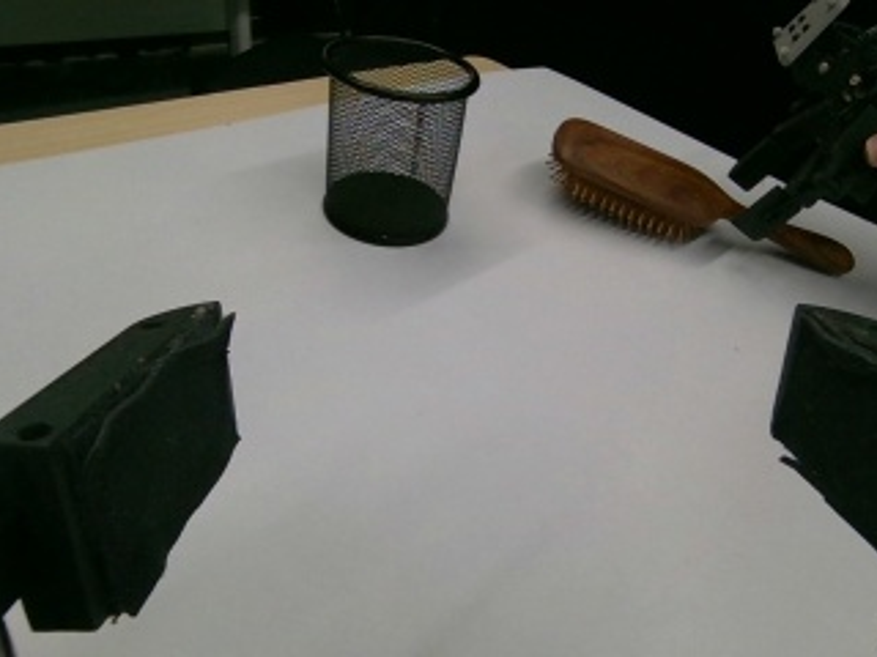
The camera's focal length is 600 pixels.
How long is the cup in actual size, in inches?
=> About 5.0 in.
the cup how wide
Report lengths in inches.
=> Maybe 2.9 in.
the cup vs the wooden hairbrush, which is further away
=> I'd go with the wooden hairbrush.
